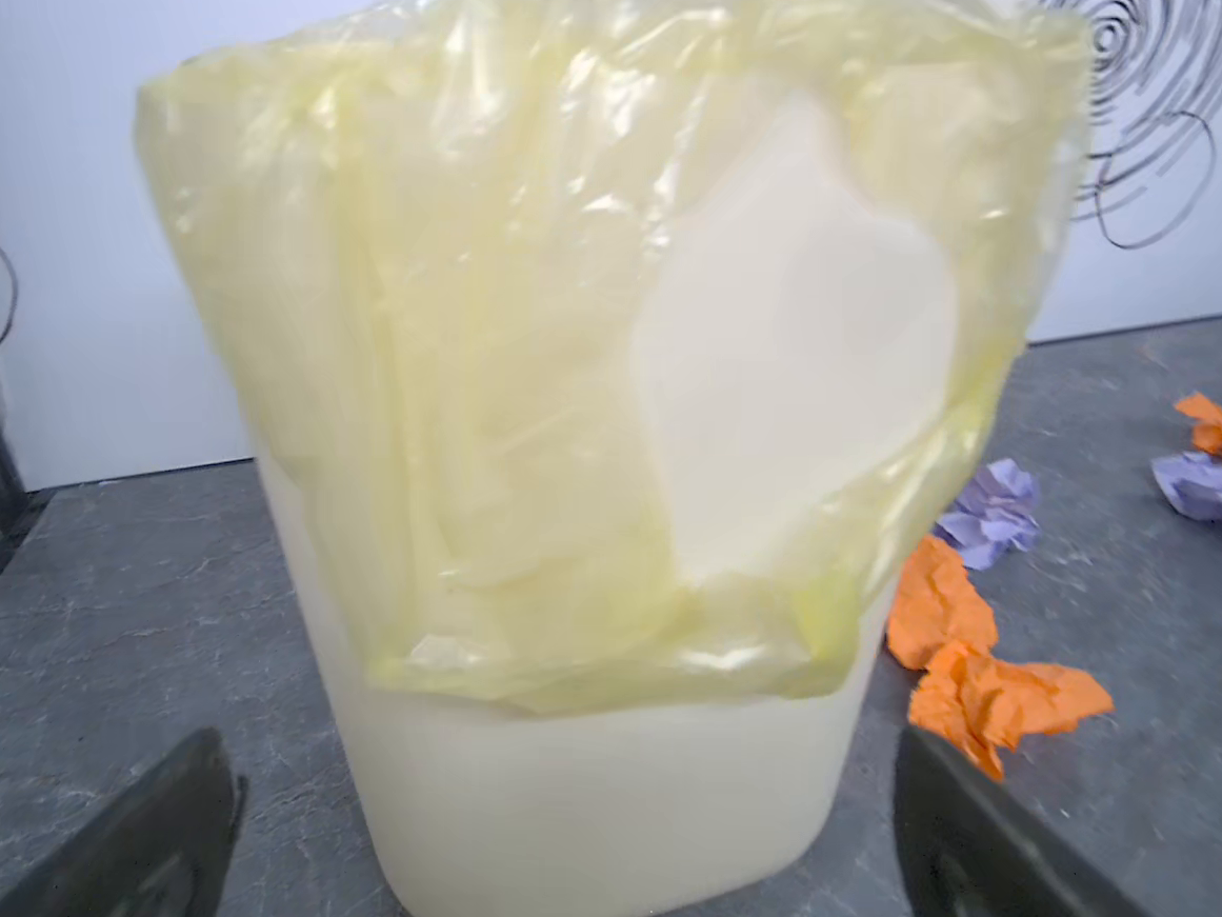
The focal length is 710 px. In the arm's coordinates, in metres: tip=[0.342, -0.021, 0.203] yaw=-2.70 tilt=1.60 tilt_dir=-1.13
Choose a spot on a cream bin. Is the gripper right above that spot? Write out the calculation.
Cream bin: at (602, 809)
Spot straight below the gripper: below the image
Error right in the image ≈ 0.006 m
Error up in the image ≈ 0.072 m
Image right, in the arm's axes = (cos(yaw), sin(yaw)) = (cos(-2.70), sin(-2.70)) = (-0.904, -0.427)
Image up, in the arm's axes = (-sin(yaw), cos(yaw)) = (0.427, -0.904)
Move = error right · image right + error up · image up = 0.006 · (-0.904, -0.427) + 0.072 · (0.427, -0.904) = (0.025, -0.068) m
Goal = tip + move = (0.342, -0.021) + (0.025, -0.068) = (0.367, -0.089) m
Length of the move = √(0.025² + (-0.068)²) = 0.072 m
Lined up (within 0.02 m)? 0.072 ≥ 0.02, so no
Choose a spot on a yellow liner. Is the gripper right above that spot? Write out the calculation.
Yellow liner: at (491, 316)
Spot straight below the gripper: below the image
Error right in the image ≈ -0.010 m
Error up in the image ≈ 0.058 m
Image right, in the arm's axes = (cos(yaw), sin(yaw)) = (cos(-2.70), sin(-2.70)) = (-0.904, -0.427)
Image up, in the arm's axes = (-sin(yaw), cos(yaw)) = (0.427, -0.904)
Move = error right · image right + error up · image up = -0.010 · (-0.904, -0.427) + 0.058 · (0.427, -0.904) = (0.034, -0.048) m
Goal = tip + move = (0.342, -0.021) + (0.034, -0.048) = (0.376, -0.069) m
Length of the move = √(0.034² + (-0.048)²) = 0.059 m
Lined up (within 0.02 m)? 0.059 ≥ 0.02, so no
